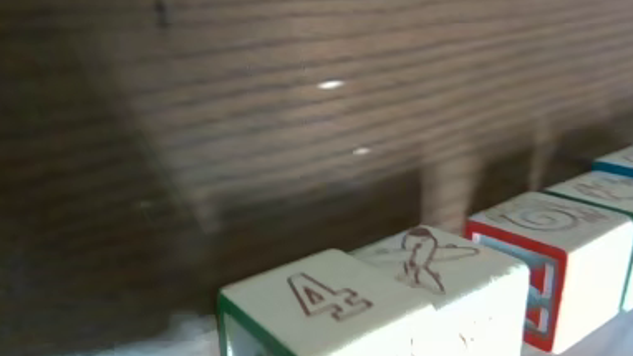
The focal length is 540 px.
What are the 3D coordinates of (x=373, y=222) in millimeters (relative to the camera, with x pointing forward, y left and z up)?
(130, -13, -11)

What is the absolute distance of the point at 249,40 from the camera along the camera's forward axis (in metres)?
0.10

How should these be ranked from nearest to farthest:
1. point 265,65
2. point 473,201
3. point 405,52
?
point 265,65 < point 405,52 < point 473,201

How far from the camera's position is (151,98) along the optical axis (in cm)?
8.8

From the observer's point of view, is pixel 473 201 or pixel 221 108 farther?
pixel 473 201

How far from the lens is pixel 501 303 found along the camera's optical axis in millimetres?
114

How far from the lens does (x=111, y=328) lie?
92 mm

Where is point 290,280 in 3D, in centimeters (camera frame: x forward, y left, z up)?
(10.7, 0.5, -2.1)

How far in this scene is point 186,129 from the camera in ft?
0.31

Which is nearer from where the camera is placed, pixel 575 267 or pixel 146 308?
pixel 146 308

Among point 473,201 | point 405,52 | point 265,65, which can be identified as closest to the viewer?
point 265,65

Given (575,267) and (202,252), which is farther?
(575,267)

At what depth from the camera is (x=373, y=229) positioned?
131 mm

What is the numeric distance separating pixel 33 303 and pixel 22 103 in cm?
3.3

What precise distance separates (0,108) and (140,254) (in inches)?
1.33

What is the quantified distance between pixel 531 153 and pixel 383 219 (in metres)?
0.06

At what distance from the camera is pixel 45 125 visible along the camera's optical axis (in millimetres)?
78

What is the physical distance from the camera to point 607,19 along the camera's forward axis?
0.17 meters

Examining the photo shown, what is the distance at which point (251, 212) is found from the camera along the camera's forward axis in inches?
4.20

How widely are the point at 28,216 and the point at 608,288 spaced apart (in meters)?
0.14

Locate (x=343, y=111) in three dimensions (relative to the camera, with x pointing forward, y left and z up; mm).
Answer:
(116, -5, 14)

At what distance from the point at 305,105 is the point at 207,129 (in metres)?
0.02

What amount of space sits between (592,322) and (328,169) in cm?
8.6
